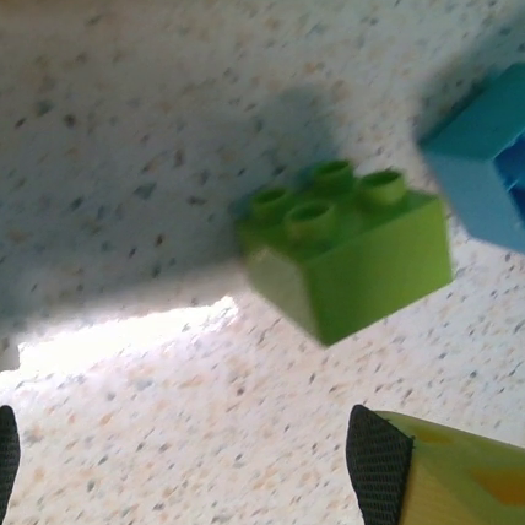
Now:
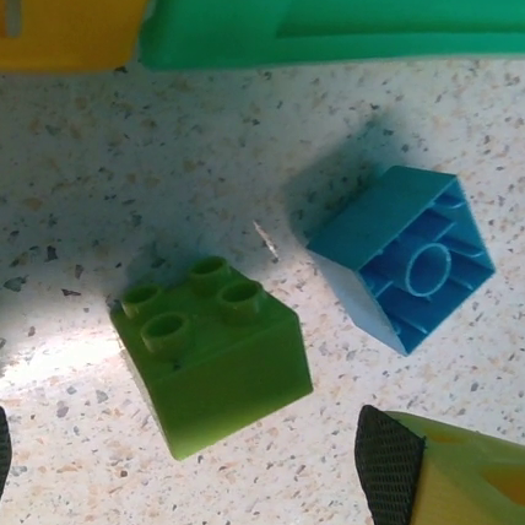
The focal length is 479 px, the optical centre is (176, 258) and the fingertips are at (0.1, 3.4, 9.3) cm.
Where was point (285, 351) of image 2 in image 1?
[426, 236]
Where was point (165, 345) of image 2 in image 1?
[313, 229]
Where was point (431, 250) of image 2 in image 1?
out of view
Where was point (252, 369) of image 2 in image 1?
[396, 254]
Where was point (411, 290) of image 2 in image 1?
out of view
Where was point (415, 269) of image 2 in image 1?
out of view
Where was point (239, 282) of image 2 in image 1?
[374, 172]
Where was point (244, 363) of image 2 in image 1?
[390, 247]
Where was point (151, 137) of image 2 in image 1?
[274, 38]
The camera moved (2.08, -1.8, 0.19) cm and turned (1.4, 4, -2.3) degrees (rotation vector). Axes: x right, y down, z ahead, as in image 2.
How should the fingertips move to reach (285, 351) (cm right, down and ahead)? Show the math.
In image 1: (426, 236)
Lens distortion: small
Corrected for the turn = (426, 236) rotated by (-1.4, -4, 2.3) degrees = (385, 257)
Disparity in x = 385 - 285 = 100 px
Pixels from centre = 385 - 176 = 209 px
Depth = (focal length · move right - pixels from centre · move ahead) / disparity = (479 · 2.08 - 209 · 0.19) / 100 = (996.32 - 39.71) / 100 = 956.61 / 100 = 9.6 cm
Right of the camera = (x - centre x) · depth / focal length = (285 - 176) · 9.6 / 479 = 2.2 cm
Down from the camera = (y - centre y) · depth / focal length = (351 - 258) · 9.6 / 479 = 1.9 cm
Offset = (right, down, depth) - fingertips = (2.2, 1.9, 9.6) - (0.1, 3.4, 9.3) = (2.1, -1.5, 0.3) cm
Would closing now pinch that exact spot? maybe
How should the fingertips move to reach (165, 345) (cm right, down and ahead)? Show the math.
In image 1: (313, 229)
Lens distortion: small
Corrected for the turn = (313, 229) rotated by (-1.4, -4, 2.3) degrees = (278, 246)
Disparity in x = 278 - 165 = 113 px
Pixels from centre = 278 - 176 = 102 px
Depth = (focal length · move right - pixels from centre · move ahead) / disparity = (479 · 2.08 - 102 · 0.19) / 113 = (996.32 - 19.38) / 113 = 976.94 / 113 = 8.6 cm
Right of the camera = (x - centre x) · depth / focal length = (165 - 176) · 8.6 / 479 = -0.2 cm
Down from the camera = (y - centre y) · depth / focal length = (345 - 258) · 8.6 / 479 = 1.6 cm
Offset = (right, down, depth) - fingertips = (-0.2, 1.6, 8.6) - (0.1, 3.4, 9.3) = (-0.3, -1.8, -0.7) cm
Would closing now pinch that exact spot? no
